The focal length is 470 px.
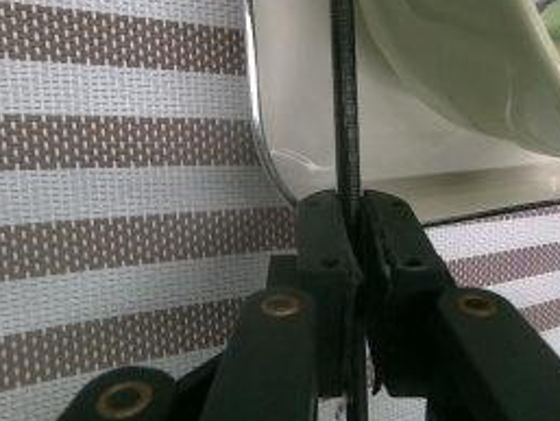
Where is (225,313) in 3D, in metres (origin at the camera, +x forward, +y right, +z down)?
(0.122, -0.014, 0.026)

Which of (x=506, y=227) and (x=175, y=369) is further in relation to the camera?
(x=506, y=227)

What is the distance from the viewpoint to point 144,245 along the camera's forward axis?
4.41 inches

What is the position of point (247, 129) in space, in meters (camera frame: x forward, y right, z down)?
(0.121, -0.008, -0.021)

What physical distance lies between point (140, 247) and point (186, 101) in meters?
0.036

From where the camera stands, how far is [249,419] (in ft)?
0.166

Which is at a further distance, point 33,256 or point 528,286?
point 528,286

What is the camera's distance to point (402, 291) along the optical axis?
75mm

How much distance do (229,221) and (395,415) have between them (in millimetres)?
84

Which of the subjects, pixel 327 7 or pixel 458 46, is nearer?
pixel 458 46

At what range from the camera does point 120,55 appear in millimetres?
107

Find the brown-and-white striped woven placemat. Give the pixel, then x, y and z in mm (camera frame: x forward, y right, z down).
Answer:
[40,158], at (101, -50, -11)

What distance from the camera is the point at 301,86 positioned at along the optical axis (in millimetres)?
124

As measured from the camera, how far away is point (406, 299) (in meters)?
0.075

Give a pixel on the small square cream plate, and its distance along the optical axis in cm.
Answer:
(299, 103), 12.5 cm

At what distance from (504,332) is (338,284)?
0.025m

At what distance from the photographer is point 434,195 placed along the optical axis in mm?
142

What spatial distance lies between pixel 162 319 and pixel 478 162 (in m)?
0.111

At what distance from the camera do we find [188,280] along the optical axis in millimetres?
117
